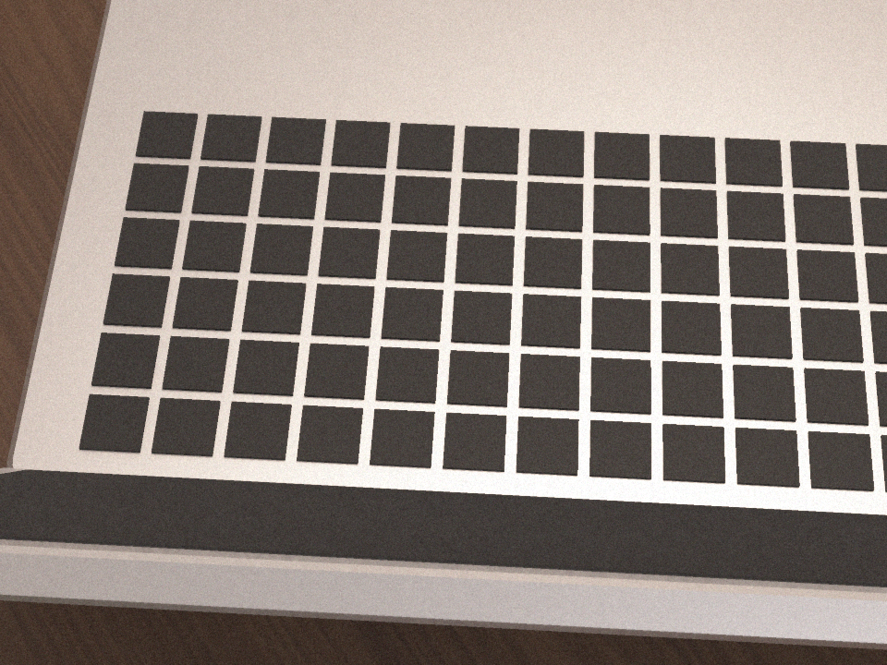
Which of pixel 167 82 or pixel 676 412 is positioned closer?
pixel 676 412

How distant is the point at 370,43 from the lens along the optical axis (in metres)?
0.493

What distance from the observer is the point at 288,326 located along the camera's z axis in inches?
17.39

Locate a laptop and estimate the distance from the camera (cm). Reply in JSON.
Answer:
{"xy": [469, 320], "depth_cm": 44.3}

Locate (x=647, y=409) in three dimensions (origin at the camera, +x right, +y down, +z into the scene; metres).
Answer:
(0.054, 0.020, 0.428)

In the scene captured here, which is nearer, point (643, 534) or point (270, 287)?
point (643, 534)

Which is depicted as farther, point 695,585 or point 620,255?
point 620,255

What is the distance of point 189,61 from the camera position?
49.0 centimetres

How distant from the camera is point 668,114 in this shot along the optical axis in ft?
1.573

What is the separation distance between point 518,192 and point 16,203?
0.148m

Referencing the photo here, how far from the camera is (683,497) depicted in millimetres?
417

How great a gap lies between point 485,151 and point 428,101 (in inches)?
1.01

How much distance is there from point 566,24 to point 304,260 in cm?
11.6

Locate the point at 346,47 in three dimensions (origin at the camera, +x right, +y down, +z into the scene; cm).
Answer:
(-2.9, -8.7, 49.3)

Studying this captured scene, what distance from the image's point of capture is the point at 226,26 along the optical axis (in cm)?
49.7

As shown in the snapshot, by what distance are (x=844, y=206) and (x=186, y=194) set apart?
0.188 meters

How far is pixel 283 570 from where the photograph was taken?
0.234 metres

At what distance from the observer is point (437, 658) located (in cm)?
40.7
